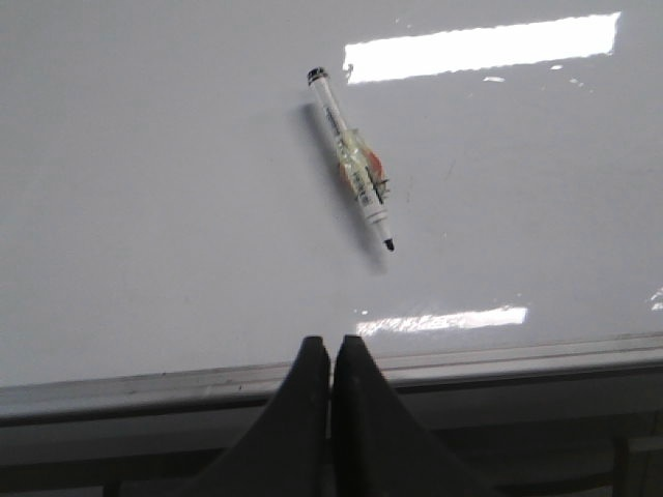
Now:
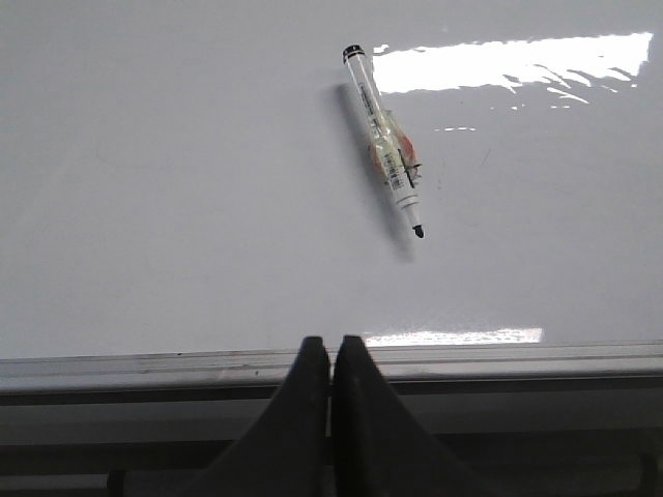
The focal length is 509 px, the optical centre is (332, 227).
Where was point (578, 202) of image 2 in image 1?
[541, 206]
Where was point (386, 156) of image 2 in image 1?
[355, 175]
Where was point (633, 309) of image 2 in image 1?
[597, 306]
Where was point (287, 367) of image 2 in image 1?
[271, 379]
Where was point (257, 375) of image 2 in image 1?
[241, 390]
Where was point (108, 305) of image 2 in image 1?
[93, 332]
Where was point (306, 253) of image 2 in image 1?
[283, 269]
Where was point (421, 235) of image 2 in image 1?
[391, 249]
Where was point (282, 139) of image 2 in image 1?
[255, 159]
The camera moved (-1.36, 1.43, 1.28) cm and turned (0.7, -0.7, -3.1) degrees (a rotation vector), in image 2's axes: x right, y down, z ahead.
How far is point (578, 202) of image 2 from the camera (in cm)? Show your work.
In image 1: (541, 206)
Lens distortion: small
With the camera's turn undone = (541, 206) rotated by (-0.7, 0.7, 3.1) degrees = (549, 224)
Disparity in x = 549 - 578 = -29 px
Pixels from centre = 549 - 332 = 217 px
Depth = (focal length * move right - pixels from centre * move ahead) / disparity = (509 * (-1.36) - 217 * 1.28) / (-29) = (-692.24 - 277.76) / (-29) = -970 / (-29) = 33.4 cm
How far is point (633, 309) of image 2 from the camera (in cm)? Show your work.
In image 1: (597, 306)
Lens distortion: small
With the camera's turn undone = (597, 306) rotated by (-0.7, 0.7, 3.1) degrees = (601, 327)
Disparity in x = 601 - 633 = -32 px
Pixels from centre = 601 - 332 = 269 px
Depth = (focal length * move right - pixels from centre * move ahead) / disparity = (509 * (-1.36) - 269 * 1.28) / (-32) = (-692.24 - 344.32) / (-32) = -1036.56 / (-32) = 32.4 cm
